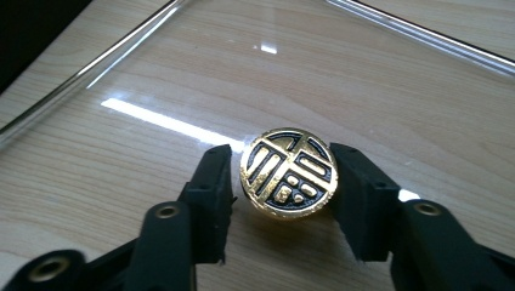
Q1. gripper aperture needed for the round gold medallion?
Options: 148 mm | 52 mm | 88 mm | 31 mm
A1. 31 mm

